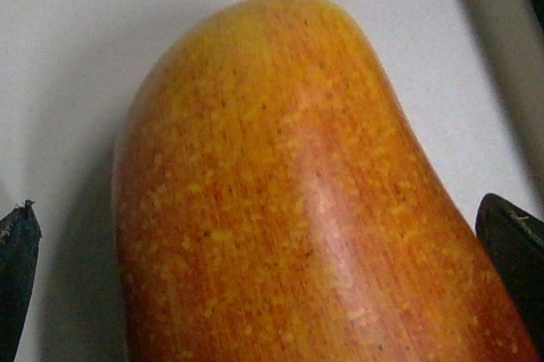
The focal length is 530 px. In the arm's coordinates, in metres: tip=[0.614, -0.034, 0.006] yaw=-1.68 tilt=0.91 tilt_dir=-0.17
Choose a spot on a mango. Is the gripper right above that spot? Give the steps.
Mango: at (300, 215)
Spot straight below the gripper: (253, 225)
Offset right in the picture ~ 0.001 m
Offset up in the picture ~ -0.004 m
Picture right, in the arm's axes = (cos(yaw), sin(yaw)) = (cos(-1.68), sin(-1.68)) = (-0.109, -0.994)
Picture up, in the arm's axes = (-sin(yaw), cos(yaw)) = (0.994, -0.109)
Move = offset right * picture right + offset up * picture up = 0.001 * (-0.109, -0.994) + (-0.004) * (0.994, -0.109) = (-0.004, -0.001) m
Target = tip + move = (0.614, -0.034) + (-0.004, -0.001) = (0.610, -0.035) m
Length of the move = sqrt((-0.004)**2 + (-0.001)**2) = 0.004 m
Lined up (within 0.02 m)? 0.004 < 0.02, so yes
